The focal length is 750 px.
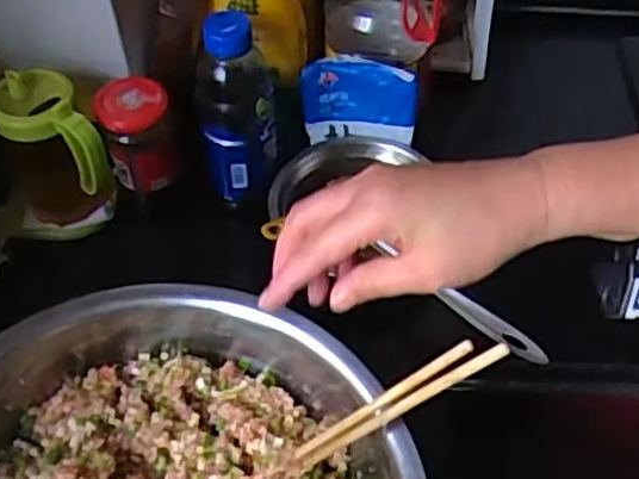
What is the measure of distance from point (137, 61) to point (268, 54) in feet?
0.393

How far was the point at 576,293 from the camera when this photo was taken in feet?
2.068

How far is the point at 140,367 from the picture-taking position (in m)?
0.594

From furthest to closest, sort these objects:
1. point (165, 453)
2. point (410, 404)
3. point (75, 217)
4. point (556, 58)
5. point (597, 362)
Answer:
point (556, 58), point (75, 217), point (597, 362), point (165, 453), point (410, 404)

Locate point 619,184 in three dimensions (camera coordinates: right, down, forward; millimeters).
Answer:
(150, -28, 371)

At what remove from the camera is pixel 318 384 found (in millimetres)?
581

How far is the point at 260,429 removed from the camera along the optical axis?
554 mm

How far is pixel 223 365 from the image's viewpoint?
23.63 inches

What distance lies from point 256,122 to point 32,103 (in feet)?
0.640

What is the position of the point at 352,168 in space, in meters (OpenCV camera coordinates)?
(0.033, -0.070, 0.740)

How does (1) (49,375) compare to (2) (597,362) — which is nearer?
(1) (49,375)

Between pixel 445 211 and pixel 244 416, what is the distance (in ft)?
0.900

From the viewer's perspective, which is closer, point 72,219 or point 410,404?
point 410,404

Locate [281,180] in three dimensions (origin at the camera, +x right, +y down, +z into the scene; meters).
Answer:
(-0.035, -0.055, 0.701)

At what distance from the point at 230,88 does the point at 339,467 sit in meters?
0.321

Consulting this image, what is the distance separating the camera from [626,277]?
39.6 cm

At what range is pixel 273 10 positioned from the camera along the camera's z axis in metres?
0.647

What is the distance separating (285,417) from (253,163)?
242mm

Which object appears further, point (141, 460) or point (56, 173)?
point (56, 173)

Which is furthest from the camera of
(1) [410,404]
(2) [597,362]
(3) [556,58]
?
(3) [556,58]

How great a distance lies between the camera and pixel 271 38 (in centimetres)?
66.4

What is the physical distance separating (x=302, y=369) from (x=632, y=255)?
276mm

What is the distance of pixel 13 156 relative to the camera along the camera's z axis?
714 millimetres
